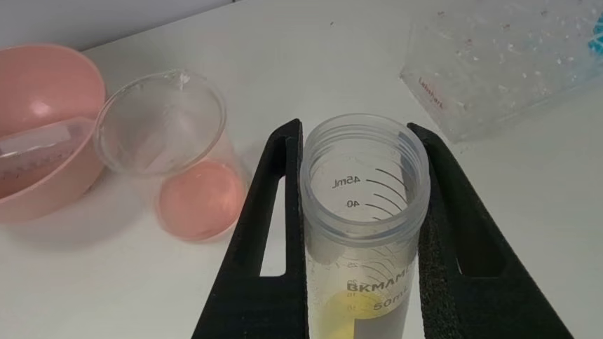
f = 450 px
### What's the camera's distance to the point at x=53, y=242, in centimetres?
36

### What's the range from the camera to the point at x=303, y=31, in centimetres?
46

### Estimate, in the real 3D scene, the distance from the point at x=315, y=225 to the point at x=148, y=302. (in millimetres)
269

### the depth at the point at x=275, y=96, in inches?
17

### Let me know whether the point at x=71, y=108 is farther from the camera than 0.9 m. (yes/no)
no

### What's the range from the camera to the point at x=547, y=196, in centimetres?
35

